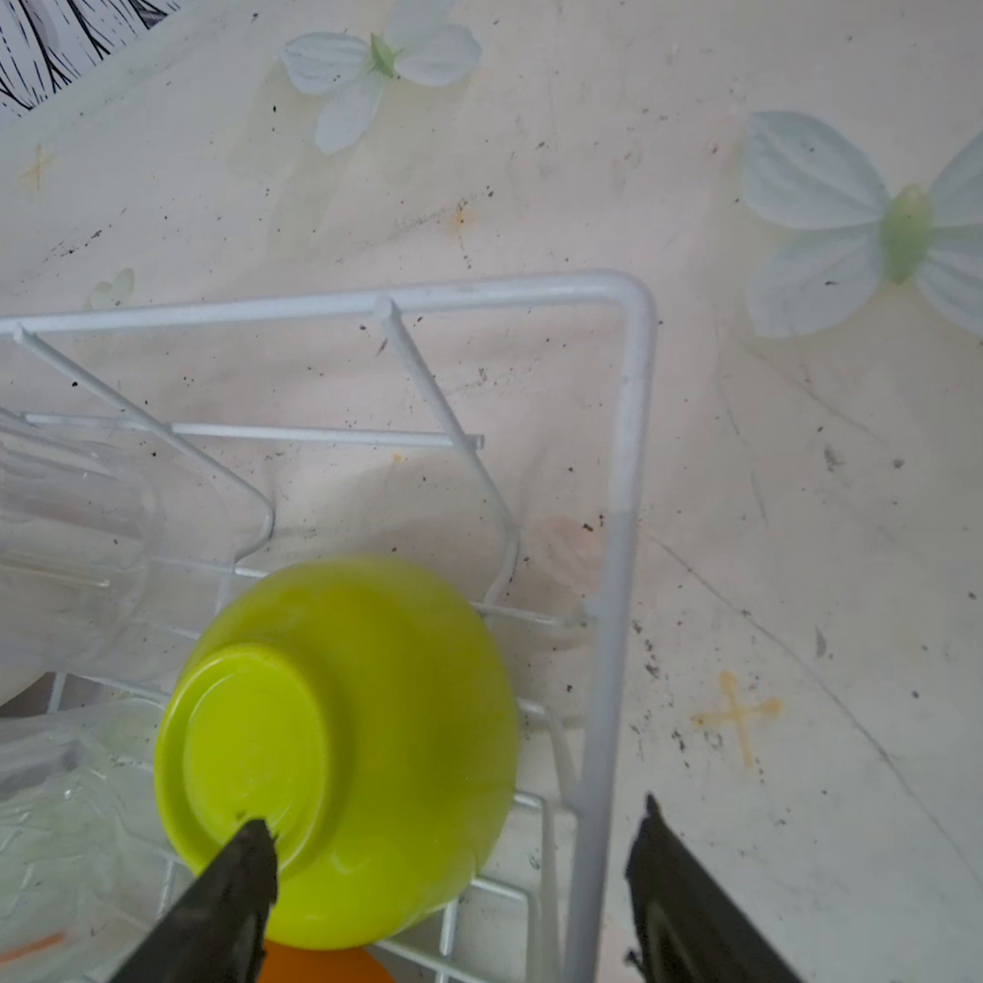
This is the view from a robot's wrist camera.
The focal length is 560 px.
left/right shift for the upturned lime-green bowl seen at (358, 692): 21 millimeters to the left
forward end effector travel left to the upturned lime-green bowl seen at (358, 692): 44 millimeters
